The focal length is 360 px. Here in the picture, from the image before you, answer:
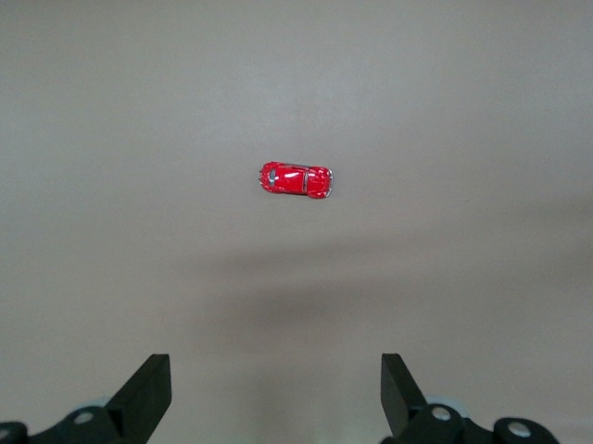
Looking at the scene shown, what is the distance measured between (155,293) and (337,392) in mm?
355

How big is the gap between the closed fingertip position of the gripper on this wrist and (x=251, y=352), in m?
0.477

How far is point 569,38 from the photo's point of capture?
1.724 ft

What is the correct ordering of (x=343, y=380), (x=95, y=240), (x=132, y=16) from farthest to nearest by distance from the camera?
(x=343, y=380)
(x=95, y=240)
(x=132, y=16)

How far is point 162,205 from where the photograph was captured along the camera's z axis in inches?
22.42

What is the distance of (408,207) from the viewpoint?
1.866ft

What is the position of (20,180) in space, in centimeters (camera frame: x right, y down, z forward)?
(-44.1, -7.2, 56.3)

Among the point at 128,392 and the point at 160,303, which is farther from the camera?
the point at 160,303

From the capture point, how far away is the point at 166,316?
1.968ft

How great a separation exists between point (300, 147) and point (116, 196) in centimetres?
30.2

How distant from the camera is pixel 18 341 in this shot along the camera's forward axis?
608mm

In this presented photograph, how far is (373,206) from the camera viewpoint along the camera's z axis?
1.868ft

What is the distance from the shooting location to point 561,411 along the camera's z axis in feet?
2.056

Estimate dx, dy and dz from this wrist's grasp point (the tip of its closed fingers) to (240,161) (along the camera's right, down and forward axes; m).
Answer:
(-0.081, -0.163, 0.394)

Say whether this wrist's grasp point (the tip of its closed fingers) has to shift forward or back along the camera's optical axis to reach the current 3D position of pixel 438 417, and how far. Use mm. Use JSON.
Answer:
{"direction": "back", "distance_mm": 62}

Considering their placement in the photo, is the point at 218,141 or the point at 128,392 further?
the point at 218,141

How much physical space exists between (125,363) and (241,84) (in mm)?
505

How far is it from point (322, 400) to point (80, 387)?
42.6 centimetres

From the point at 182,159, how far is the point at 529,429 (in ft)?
1.792

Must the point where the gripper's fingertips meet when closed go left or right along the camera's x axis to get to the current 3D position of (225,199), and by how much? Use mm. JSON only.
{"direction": "left", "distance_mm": 106}

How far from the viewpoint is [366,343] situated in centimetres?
60.6

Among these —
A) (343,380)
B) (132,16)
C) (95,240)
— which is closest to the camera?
(132,16)

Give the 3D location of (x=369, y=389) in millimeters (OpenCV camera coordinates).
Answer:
(121, 285, 621)

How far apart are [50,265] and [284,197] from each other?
0.403 meters

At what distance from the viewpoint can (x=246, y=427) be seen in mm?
636

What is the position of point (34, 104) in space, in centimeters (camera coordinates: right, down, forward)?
(-40.4, -18.6, 54.3)
